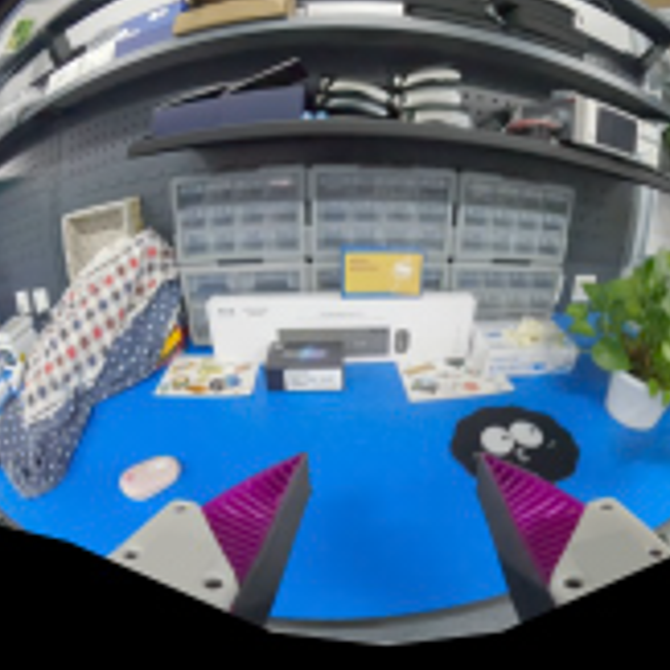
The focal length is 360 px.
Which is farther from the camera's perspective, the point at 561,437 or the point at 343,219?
the point at 343,219

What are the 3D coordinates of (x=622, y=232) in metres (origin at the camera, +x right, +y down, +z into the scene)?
(0.869, -0.313, 0.804)

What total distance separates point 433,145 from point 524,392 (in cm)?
58.9

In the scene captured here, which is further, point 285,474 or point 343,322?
point 343,322

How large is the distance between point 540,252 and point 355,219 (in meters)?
0.421

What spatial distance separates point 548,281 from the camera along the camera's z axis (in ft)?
2.387

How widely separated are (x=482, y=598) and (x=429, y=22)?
87.8 cm

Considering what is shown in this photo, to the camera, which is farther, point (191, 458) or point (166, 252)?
point (166, 252)

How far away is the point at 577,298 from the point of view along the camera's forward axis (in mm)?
908

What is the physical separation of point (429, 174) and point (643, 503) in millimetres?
689

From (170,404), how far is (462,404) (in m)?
0.537

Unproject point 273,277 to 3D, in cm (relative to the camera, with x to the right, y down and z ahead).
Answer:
(-12.9, -11.7, 73.0)

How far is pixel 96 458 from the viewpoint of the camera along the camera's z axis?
18.75 inches

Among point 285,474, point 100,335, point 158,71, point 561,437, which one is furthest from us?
point 158,71

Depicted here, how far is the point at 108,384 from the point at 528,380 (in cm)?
85.7

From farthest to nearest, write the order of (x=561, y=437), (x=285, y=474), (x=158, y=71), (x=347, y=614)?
1. (x=158, y=71)
2. (x=561, y=437)
3. (x=347, y=614)
4. (x=285, y=474)

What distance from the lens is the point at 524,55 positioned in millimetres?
481

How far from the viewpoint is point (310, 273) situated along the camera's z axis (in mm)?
724

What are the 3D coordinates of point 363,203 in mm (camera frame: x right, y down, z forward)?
(51, -252, 659)

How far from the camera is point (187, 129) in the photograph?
1.738 feet

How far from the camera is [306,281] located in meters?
0.731

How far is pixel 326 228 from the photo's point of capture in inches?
26.90

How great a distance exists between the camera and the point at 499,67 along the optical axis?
0.627m
